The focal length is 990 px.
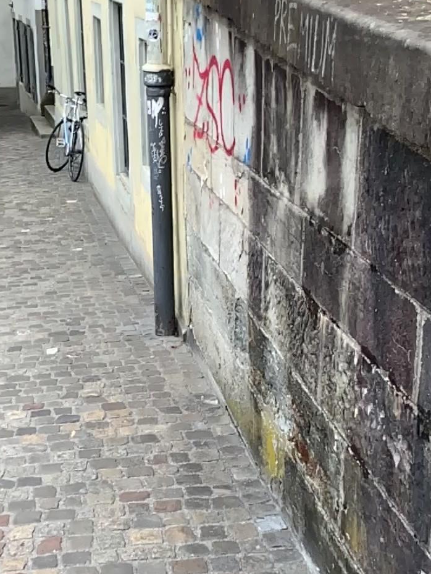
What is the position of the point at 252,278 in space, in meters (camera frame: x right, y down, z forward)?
(0.13, -0.03, 3.45)

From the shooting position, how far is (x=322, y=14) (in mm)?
2281

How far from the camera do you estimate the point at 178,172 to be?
472cm

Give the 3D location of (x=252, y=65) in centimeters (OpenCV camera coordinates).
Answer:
(12, -72, 331)

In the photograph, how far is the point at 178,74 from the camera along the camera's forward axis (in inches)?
179

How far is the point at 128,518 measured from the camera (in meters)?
3.21

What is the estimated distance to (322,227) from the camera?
8.41ft

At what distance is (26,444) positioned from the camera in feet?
12.6

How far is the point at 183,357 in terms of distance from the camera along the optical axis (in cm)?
484

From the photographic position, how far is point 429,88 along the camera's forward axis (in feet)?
5.50

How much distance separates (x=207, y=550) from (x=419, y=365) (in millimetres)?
1300

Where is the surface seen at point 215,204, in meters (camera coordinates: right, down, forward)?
(0.00, -0.34, 4.13)

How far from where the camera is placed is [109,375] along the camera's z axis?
15.1 feet
